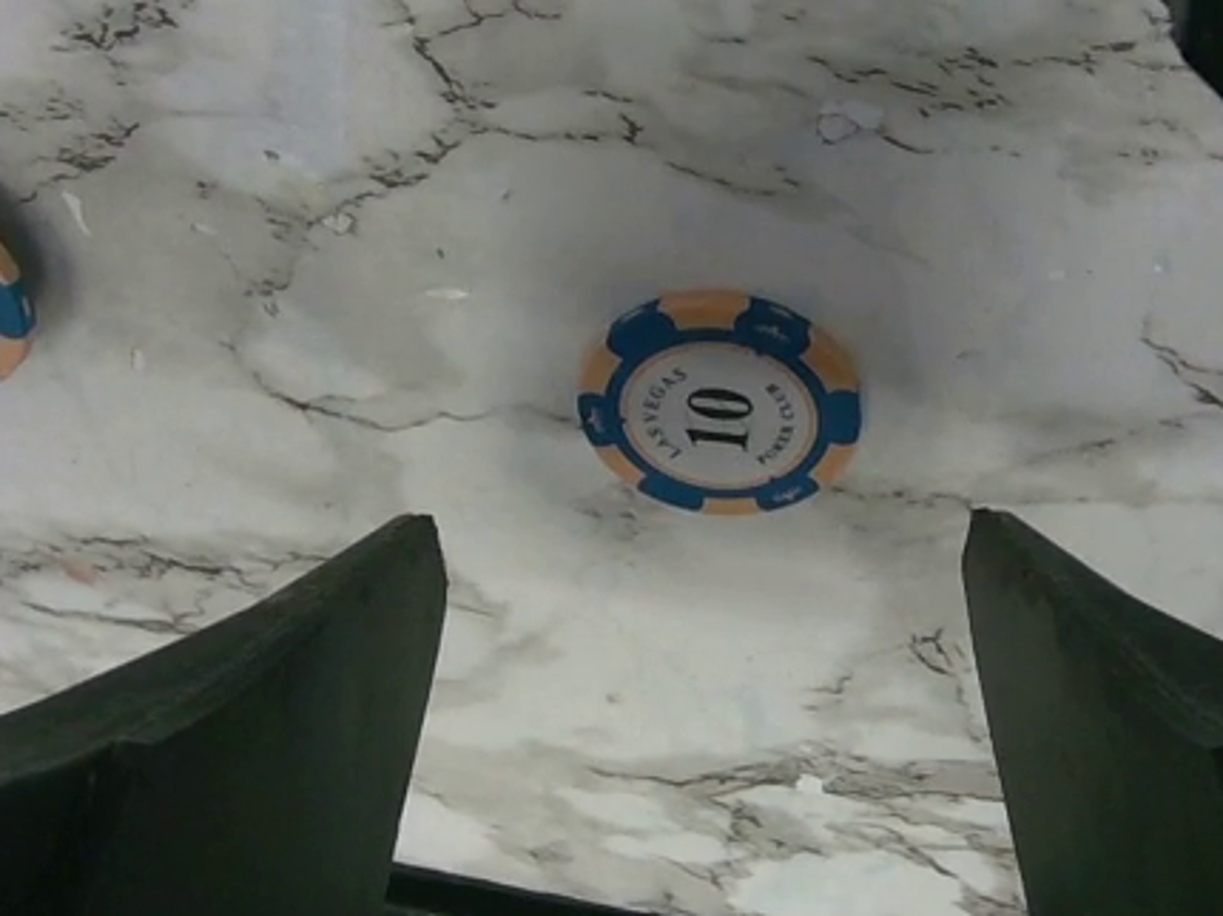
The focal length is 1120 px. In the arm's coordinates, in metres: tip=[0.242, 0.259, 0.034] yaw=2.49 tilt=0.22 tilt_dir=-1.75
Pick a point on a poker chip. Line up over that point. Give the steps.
Poker chip: pixel (721, 399)
Going straight down, the gripper lands at: (721, 441)
Offset right in the image: about 0.001 m
Offset up in the image: about 0.009 m
Image right, in the arm's axes = (cos(yaw), sin(yaw)) = (cos(2.49), sin(2.49)) = (-0.795, 0.606)
Image up, in the arm's axes = (-sin(yaw), cos(yaw)) = (-0.606, -0.795)
Move = offset right * image right + offset up * image up = 0.001 * (-0.795, 0.606) + 0.009 * (-0.606, -0.795) = (-0.006, -0.007) m
New position = tip + move = (0.242, 0.259) + (-0.006, -0.007) = (0.236, 0.252) m
Length of the move = sqrt((-0.006)^2 + (-0.007)^2) = 0.009 m
Lined up before moving (within 0.02 m)? 0.009 < 0.02, so yes
